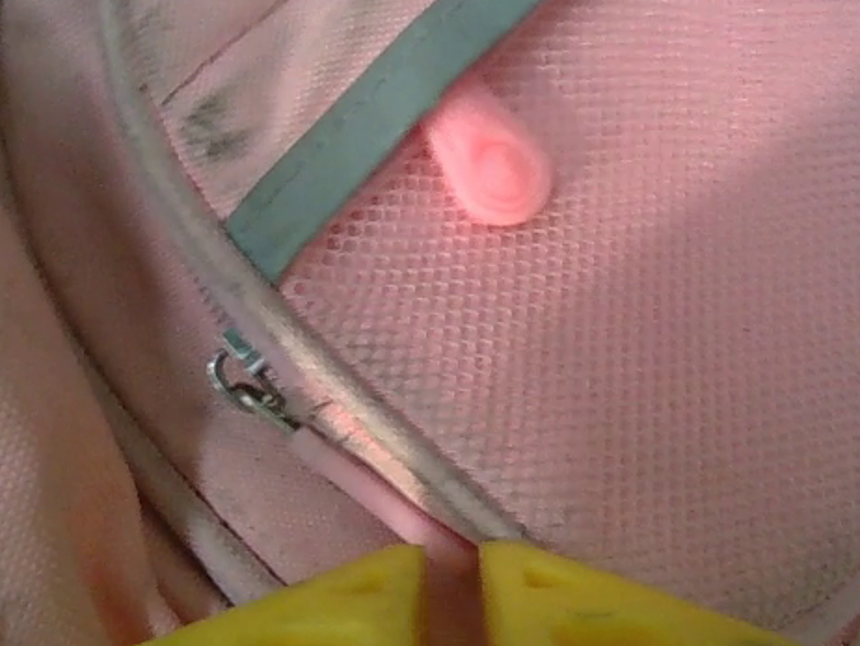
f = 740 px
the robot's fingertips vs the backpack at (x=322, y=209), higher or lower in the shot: lower
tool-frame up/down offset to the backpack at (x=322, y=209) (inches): up 1.6
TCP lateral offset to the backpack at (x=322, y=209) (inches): left 0.7
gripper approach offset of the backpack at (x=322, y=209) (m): 0.027
